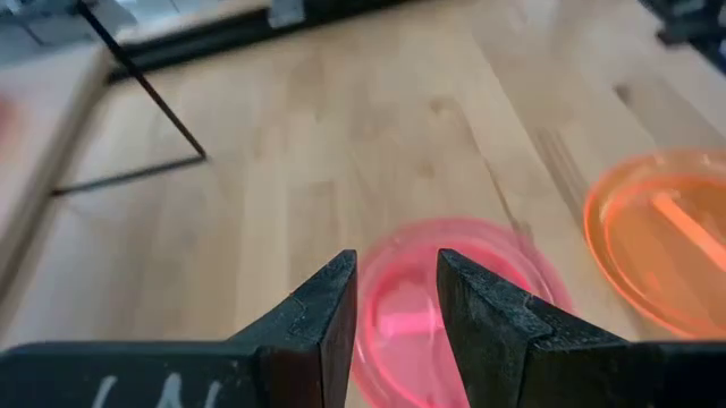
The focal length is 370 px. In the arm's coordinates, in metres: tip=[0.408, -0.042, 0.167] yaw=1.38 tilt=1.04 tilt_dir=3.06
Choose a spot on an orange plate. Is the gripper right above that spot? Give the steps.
Orange plate: pixel (656, 200)
Going straight down, the gripper lands at: (431, 394)
Error right in the picture ≈ 0.185 m
Error up in the picture ≈ 0.126 m
Picture right, in the arm's axes = (cos(yaw), sin(yaw)) = (cos(1.38), sin(1.38)) = (0.190, 0.982)
Picture up, in the arm's axes = (-sin(yaw), cos(yaw)) = (-0.982, 0.190)
Move = error right × picture right + error up × picture up = 0.185 × (0.190, 0.982) + 0.126 × (-0.982, 0.190) = (-0.089, 0.206) m
Target = tip + move = (0.408, -0.042) + (-0.089, 0.206) = (0.319, 0.164) m
Distance to move = √((-0.089)² + 0.206²) = 0.224 m
Lined up (within 0.02 m)? 0.224 ≥ 0.02, so no
